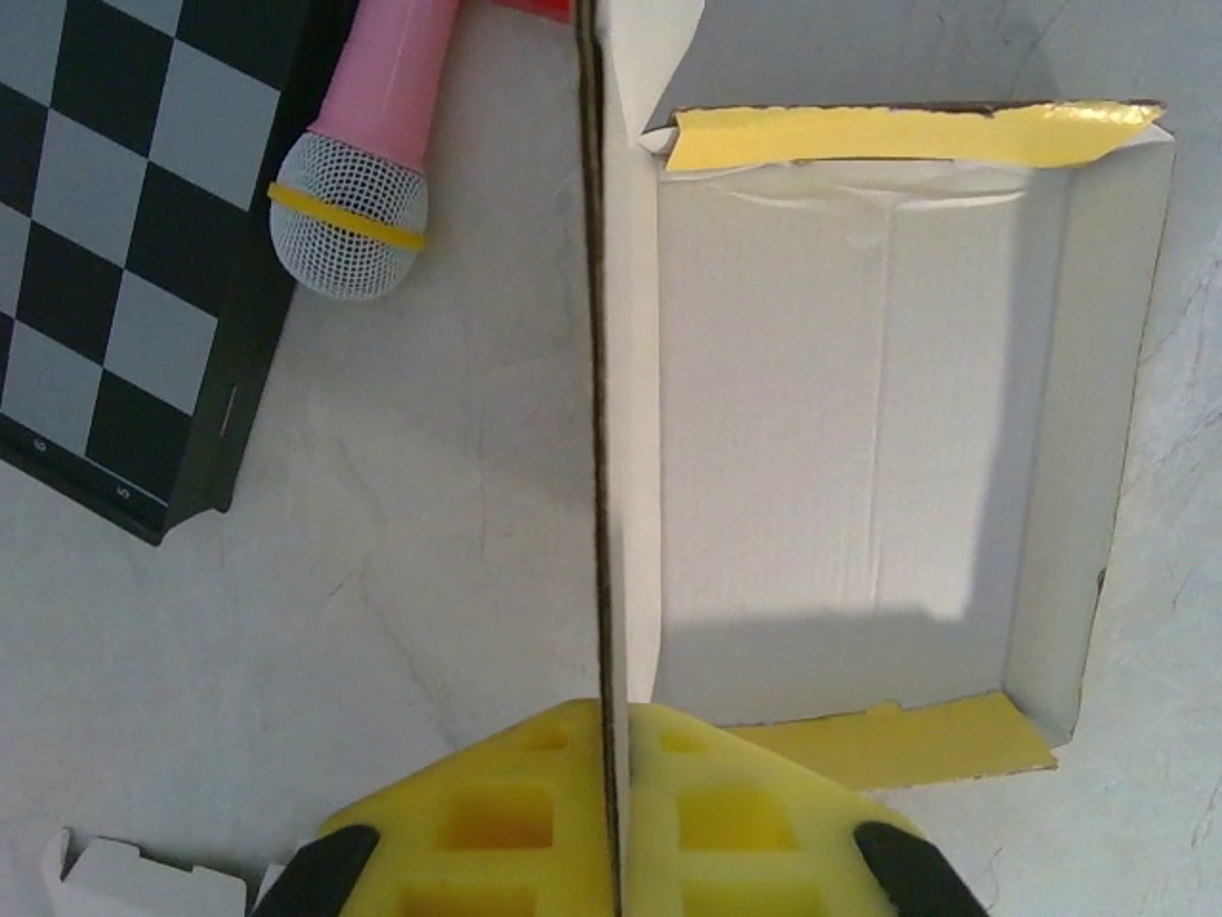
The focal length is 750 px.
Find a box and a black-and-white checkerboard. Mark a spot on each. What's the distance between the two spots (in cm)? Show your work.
Box: at (871, 310), depth ≈ 23.8 cm
Black-and-white checkerboard: at (149, 113), depth ≈ 24.6 cm
Offset across the image ≈ 24.5 cm
Depth offset = 24.6 - 23.8 = 0.8 cm
Total distance = sqrt(offset across the image^2 + depth offset^2) = sqrt(24.5^2 + 0.8^2) = 24.5 cm
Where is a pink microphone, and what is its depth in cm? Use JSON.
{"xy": [350, 190], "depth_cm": 23.2}
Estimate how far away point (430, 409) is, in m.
0.298
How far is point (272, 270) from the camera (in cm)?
27.5
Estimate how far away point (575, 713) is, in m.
0.087
